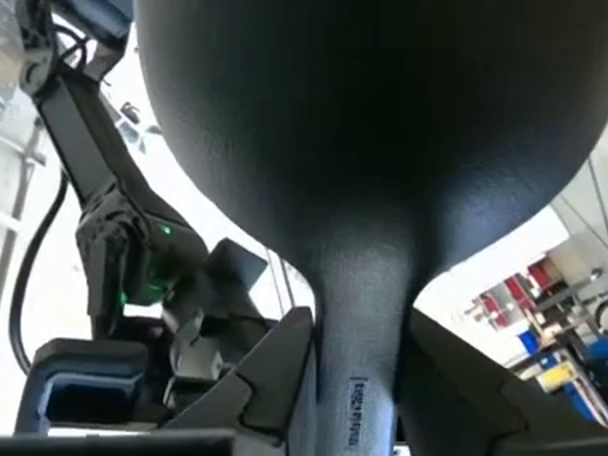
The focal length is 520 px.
Give me the fingertip distance to the bowl at pixel (x=356, y=402).
(1) 2.5 centimetres
(2) 1.4 centimetres
-> 1
